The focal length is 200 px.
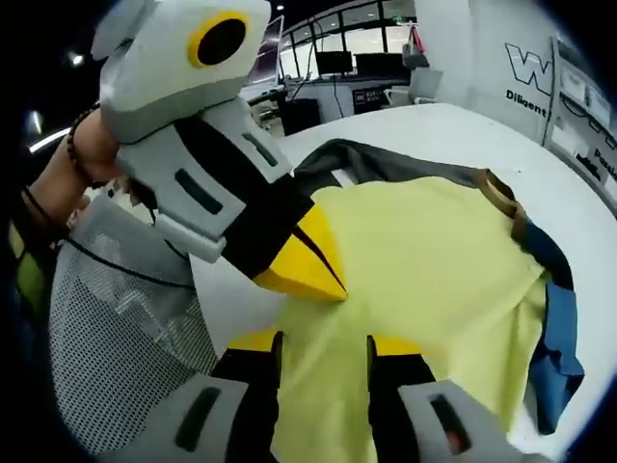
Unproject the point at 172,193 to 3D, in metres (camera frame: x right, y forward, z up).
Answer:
(-0.059, 0.063, 0.019)

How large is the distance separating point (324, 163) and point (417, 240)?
7.80 inches

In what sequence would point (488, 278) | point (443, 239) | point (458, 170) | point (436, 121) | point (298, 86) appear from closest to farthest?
point (488, 278) < point (443, 239) < point (458, 170) < point (436, 121) < point (298, 86)

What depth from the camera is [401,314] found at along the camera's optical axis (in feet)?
0.48

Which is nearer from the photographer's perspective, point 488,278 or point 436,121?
point 488,278

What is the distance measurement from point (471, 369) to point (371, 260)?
0.14 meters

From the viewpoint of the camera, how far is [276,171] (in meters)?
0.10

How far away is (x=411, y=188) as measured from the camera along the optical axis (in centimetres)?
25.2

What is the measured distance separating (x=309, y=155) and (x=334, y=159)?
4.3 centimetres

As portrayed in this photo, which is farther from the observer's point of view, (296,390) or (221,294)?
(221,294)

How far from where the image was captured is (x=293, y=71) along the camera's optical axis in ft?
12.65

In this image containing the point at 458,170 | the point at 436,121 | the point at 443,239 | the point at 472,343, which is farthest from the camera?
the point at 436,121

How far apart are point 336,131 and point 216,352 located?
0.50 meters

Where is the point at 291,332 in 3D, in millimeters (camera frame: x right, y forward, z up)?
(-23, 154, -74)

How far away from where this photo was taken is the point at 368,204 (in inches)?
9.46

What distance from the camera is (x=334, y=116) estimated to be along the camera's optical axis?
202.0cm

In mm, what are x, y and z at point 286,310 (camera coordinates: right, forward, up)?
(-29, 167, -59)

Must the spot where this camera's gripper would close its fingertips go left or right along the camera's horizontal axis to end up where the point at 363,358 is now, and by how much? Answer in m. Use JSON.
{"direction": "right", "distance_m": 0.021}

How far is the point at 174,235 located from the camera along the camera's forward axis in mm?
65

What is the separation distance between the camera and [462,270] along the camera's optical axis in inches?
6.34

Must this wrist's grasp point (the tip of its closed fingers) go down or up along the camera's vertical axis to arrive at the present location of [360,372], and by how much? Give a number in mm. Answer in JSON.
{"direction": "down", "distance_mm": 39}

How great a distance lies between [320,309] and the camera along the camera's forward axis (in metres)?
0.16

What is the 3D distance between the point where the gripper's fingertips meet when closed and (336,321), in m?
0.03

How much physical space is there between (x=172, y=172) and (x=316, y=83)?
99.74 inches

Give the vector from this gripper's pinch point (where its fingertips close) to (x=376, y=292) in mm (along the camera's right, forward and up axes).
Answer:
(36, 36, 12)

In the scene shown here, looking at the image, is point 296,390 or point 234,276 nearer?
point 296,390

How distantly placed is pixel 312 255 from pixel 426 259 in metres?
0.13
